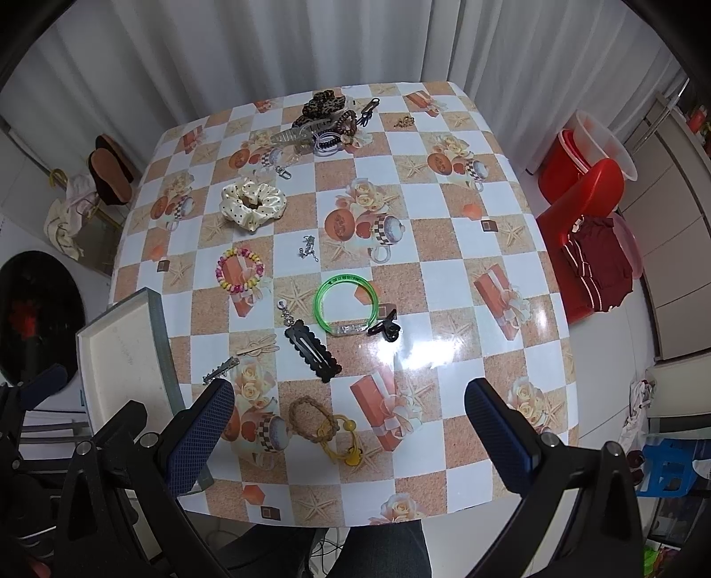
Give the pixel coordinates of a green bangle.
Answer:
(347,304)

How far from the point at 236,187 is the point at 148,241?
20.4cm

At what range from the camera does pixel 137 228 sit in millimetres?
393

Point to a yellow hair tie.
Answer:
(343, 439)

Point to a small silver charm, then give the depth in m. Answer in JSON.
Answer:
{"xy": [285, 313], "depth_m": 0.338}

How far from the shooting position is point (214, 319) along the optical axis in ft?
1.12

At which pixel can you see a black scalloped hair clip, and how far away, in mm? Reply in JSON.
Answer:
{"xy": [313, 351], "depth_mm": 321}

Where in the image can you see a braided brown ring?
[311,420]

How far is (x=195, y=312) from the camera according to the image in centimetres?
34.5

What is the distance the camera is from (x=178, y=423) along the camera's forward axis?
7.7 cm

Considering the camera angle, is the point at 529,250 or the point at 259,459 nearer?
the point at 259,459

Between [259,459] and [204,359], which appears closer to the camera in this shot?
[259,459]

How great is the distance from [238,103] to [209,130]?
29.6 cm

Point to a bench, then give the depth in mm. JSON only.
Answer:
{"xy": [445, 248], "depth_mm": 353}

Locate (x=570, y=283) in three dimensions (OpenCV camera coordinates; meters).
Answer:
(0.716, -0.064, 0.664)

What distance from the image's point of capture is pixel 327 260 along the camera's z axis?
0.36 meters

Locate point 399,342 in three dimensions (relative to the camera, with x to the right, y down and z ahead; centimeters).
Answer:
(6.2, 4.7, 32.3)

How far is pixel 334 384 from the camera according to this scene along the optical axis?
31.3 centimetres

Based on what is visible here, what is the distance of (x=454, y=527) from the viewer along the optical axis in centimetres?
71.3

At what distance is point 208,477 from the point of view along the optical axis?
272mm

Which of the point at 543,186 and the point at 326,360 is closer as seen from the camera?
the point at 326,360

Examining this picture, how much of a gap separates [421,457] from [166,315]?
1.315 ft

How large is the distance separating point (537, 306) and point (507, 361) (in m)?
0.09
